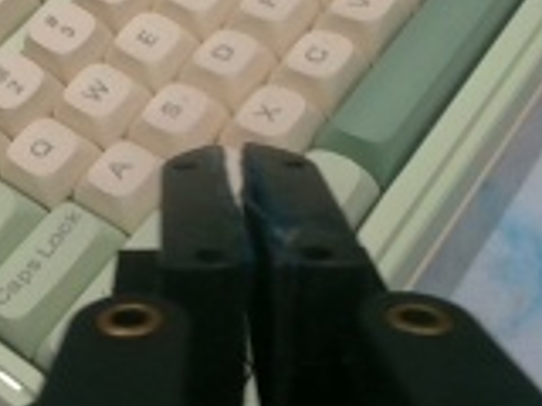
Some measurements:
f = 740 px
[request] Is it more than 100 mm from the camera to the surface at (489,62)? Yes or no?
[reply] yes
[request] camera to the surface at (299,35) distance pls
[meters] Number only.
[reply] 0.178
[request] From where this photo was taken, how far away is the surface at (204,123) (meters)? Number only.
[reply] 0.162
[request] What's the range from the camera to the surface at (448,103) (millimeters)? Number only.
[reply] 169
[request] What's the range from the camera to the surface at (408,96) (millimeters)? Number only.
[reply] 160
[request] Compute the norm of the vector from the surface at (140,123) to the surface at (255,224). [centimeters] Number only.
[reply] 7.2
